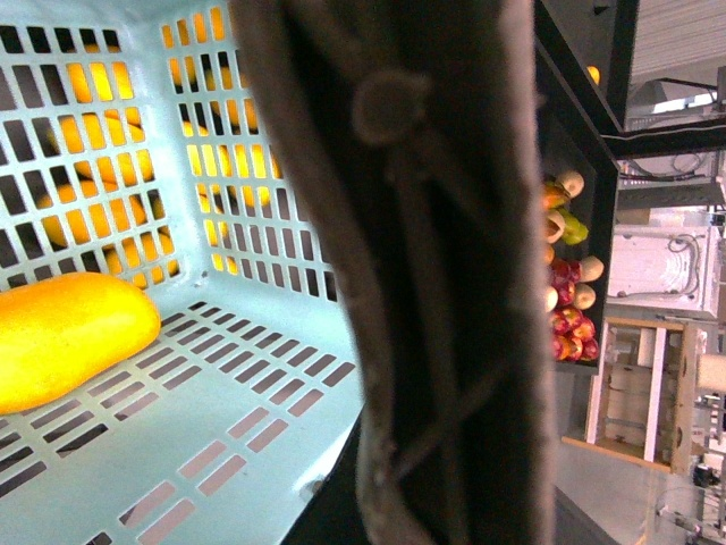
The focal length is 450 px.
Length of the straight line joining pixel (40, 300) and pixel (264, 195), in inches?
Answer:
5.6 in
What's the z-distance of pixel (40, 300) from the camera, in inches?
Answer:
9.3 in
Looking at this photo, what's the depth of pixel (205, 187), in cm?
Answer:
32.6 cm
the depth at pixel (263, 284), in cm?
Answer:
33.2 cm
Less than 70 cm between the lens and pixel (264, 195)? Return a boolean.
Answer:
true
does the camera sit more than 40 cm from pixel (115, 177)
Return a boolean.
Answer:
false
